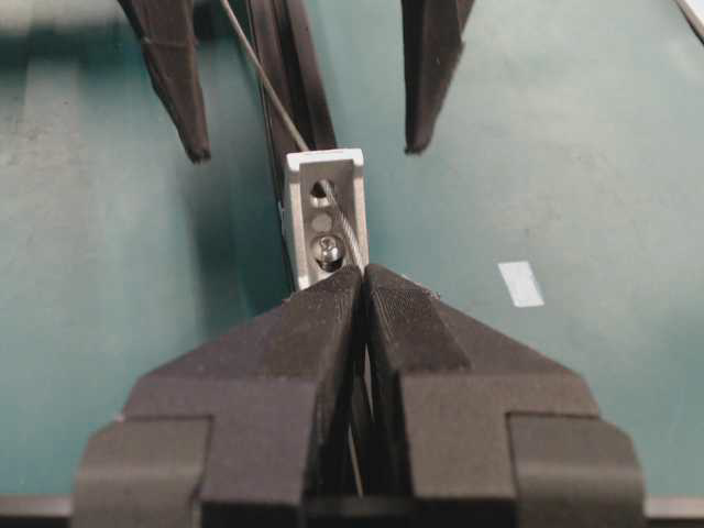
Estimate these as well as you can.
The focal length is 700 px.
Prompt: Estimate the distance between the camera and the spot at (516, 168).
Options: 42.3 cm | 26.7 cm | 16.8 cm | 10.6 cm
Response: 26.7 cm

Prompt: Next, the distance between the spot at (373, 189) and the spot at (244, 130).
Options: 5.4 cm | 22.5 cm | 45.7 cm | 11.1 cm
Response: 5.4 cm

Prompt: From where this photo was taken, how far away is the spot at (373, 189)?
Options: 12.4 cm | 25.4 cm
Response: 25.4 cm

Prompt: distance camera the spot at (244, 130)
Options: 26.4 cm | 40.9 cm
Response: 26.4 cm

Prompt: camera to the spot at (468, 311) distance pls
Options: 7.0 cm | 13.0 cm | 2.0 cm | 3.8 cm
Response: 13.0 cm

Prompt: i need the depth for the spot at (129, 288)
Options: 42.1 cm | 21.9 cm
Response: 21.9 cm

